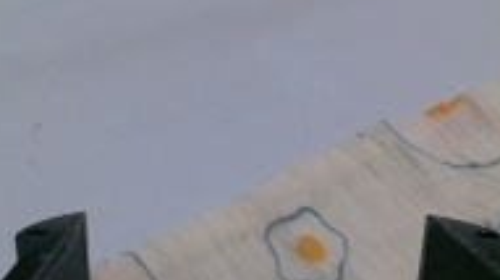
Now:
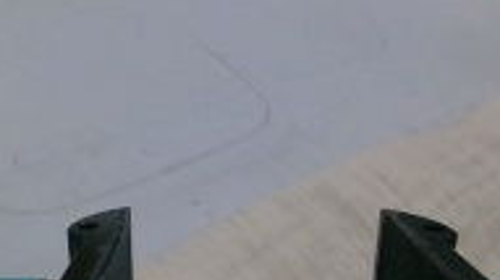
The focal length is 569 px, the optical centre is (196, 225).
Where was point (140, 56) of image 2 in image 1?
[311, 200]
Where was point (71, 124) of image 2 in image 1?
out of view
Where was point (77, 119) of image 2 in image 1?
out of view
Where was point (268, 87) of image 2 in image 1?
hidden
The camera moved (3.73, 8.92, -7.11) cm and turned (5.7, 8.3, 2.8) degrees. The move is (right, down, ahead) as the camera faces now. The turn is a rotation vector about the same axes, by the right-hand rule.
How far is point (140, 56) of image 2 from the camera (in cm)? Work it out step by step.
In image 1: (311, 200)
Lens distortion: small
Without the rotation = (311, 200) rotated by (-5.7, -8.3, -2.8) degrees = (227, 253)
Parallax in y = 253 - 56 = 197 px
Pixels from centre = 253 - 225 = 28 px
Depth = (focal length × move down - pixels from centre × move ahead) / parallax = (569 × 8.92 - 28 × (-7.11)) / 197 = (5075.48 - (-199.08)) / 197 = 5274.56 / 197 = 26.8 cm
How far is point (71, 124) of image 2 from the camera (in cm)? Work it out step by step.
In image 1: out of view, so can't triangulate
Depth by eye ≈ 22.0 cm
